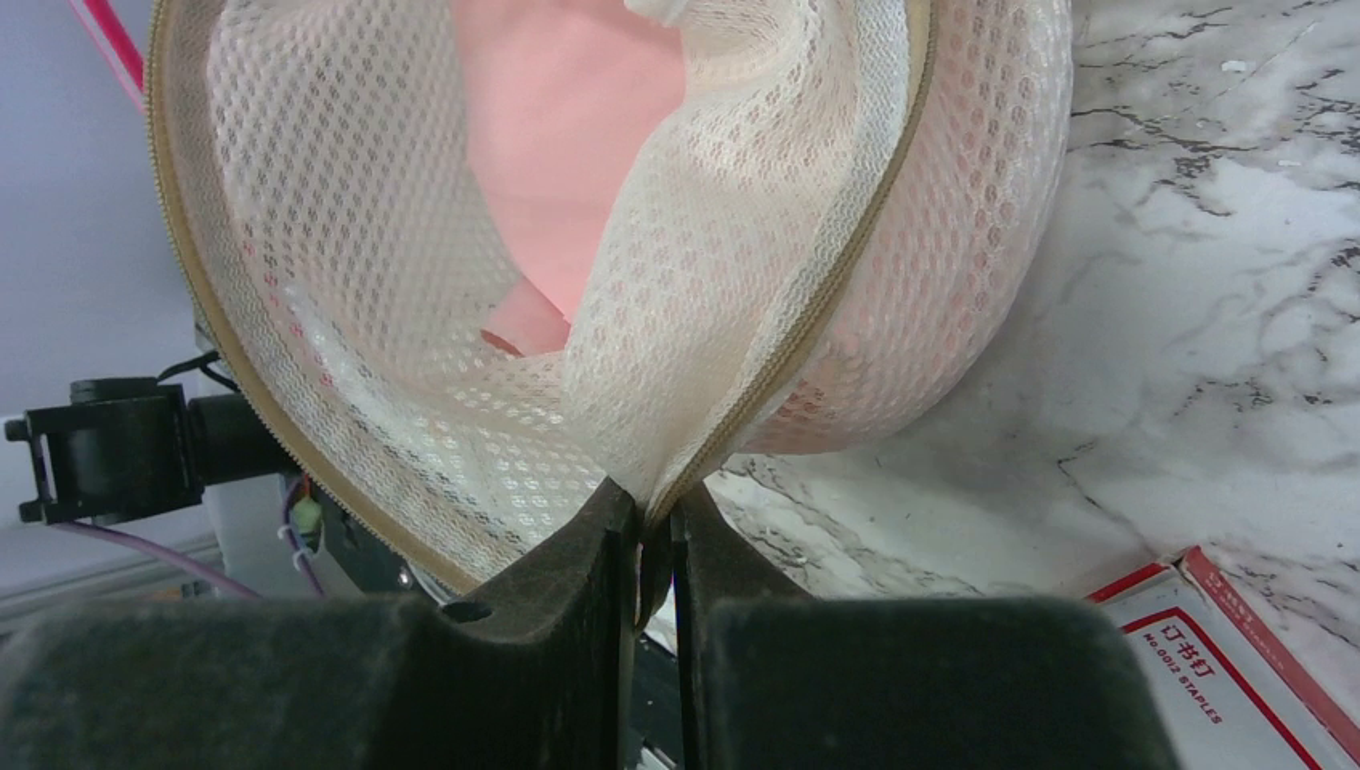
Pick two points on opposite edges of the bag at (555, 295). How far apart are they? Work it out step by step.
Real span ≈ 17.4 cm
Opposite edges: (196, 295), (1012, 295)
Span in the image = 1012 − 196 = 816 px
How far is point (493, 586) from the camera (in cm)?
8.3
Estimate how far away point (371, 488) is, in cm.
15.3
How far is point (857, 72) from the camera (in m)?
0.113
